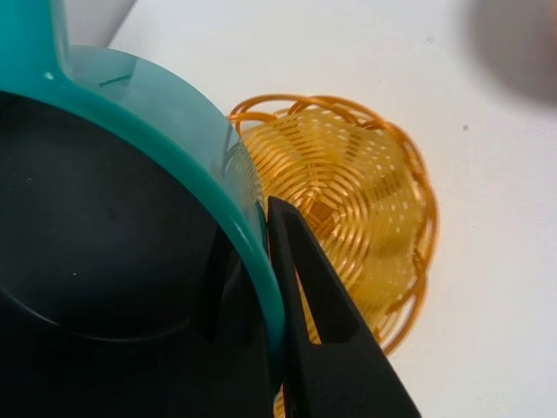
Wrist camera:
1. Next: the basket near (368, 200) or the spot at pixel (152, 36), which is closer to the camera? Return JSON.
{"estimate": "basket near (368, 200)"}
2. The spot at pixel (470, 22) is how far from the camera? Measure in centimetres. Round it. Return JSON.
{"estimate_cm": 20}
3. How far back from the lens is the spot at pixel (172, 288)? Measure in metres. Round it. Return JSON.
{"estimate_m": 0.11}
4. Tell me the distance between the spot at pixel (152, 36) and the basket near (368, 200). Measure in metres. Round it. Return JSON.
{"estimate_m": 0.16}
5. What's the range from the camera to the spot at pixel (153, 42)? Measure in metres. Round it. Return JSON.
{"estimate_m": 0.26}
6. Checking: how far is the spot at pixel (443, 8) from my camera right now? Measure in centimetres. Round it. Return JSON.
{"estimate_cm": 21}
